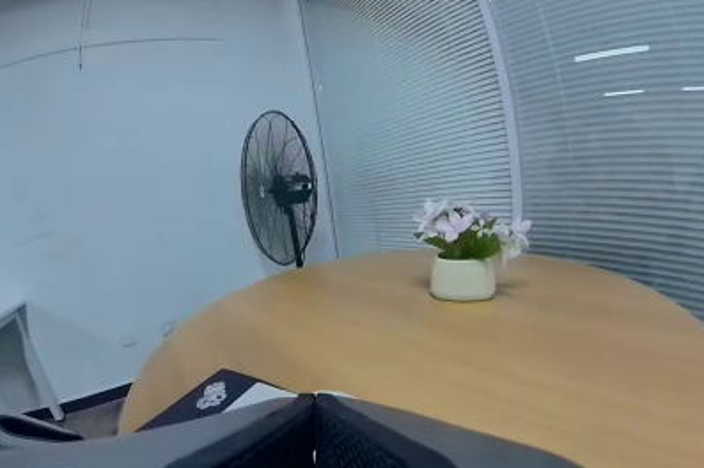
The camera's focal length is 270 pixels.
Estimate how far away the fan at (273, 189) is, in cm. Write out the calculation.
Real span ≈ 39.8 cm
Opposite edges: (242, 189), (316, 189)
Span in the image = 316 − 242 = 74 px
Depth = focal length × real span / span in the image = 270 × 39.8 / 74 = 145.2 cm
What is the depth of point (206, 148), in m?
1.503
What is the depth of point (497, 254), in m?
0.417
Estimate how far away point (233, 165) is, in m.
1.588
